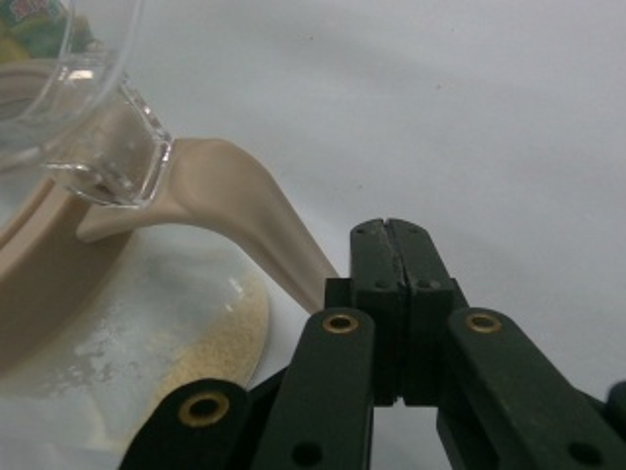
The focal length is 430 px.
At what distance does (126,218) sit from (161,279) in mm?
113

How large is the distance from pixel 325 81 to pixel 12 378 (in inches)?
7.32

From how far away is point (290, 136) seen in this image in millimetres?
207

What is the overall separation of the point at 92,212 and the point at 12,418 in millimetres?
135

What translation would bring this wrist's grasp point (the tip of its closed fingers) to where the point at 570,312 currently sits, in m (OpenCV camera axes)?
(0.061, 0.018, 0.015)

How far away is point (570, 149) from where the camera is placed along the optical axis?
157 millimetres

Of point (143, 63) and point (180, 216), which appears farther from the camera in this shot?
point (143, 63)

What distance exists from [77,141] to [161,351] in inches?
4.38

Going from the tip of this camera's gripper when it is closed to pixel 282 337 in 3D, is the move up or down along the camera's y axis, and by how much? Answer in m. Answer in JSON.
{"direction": "down", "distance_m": 0.030}

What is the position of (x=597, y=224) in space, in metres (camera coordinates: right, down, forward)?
(0.098, -0.004, 0.138)

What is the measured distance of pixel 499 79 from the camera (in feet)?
0.615

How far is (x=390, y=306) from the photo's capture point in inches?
2.90

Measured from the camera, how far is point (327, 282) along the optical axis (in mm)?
86

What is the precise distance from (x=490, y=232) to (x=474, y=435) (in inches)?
3.97

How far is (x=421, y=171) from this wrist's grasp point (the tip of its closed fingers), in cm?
7.4

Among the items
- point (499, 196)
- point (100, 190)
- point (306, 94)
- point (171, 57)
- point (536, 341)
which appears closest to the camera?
point (100, 190)

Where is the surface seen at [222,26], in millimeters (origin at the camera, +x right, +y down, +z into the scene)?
(-58, -136, 282)

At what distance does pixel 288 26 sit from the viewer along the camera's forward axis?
26.1 centimetres

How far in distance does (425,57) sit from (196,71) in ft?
0.445

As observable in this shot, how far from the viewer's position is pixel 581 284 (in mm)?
129

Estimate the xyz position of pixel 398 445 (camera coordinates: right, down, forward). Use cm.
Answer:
(2.5, 6.1, 12.1)

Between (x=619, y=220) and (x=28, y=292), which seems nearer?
(x=28, y=292)

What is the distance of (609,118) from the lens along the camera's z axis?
159 millimetres

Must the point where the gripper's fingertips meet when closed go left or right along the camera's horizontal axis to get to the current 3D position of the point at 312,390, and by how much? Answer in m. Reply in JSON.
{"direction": "left", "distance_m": 0.019}

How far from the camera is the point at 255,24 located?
0.272 metres

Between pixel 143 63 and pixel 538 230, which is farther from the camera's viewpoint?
pixel 143 63

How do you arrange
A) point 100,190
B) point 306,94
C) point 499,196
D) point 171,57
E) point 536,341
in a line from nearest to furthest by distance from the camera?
point 100,190 < point 536,341 < point 499,196 < point 306,94 < point 171,57
